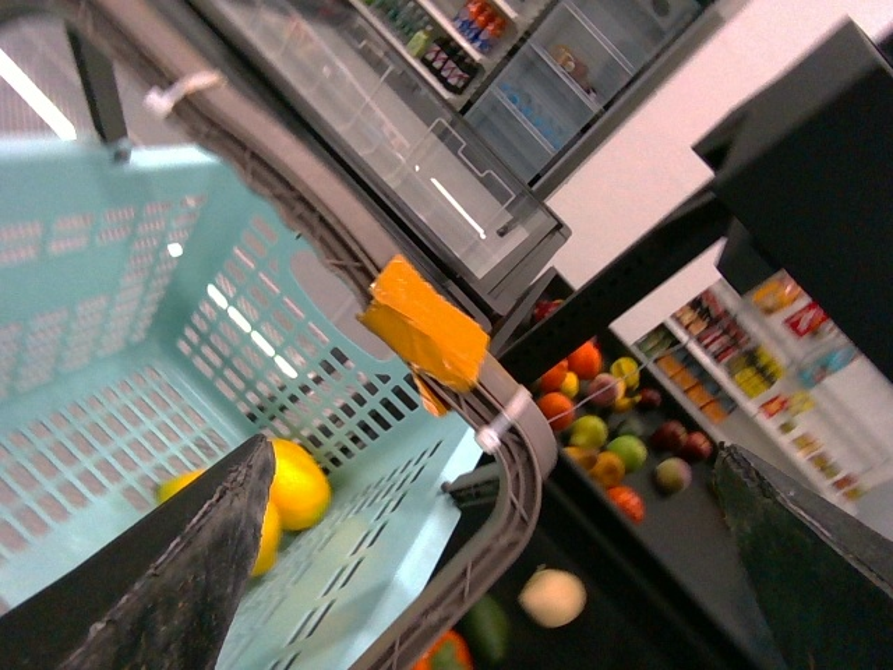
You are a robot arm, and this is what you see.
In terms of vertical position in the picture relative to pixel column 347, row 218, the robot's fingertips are further down.
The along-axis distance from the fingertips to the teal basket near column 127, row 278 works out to 0.282 meters.
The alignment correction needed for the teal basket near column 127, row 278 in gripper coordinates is 0.233 meters to the left and 0.088 meters down.
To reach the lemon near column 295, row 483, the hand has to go left.
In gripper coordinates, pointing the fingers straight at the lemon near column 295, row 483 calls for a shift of 0.123 meters to the left and 0.238 meters down.
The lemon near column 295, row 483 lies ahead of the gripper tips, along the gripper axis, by 0.236 meters.
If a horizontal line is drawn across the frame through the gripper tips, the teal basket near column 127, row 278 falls above it.
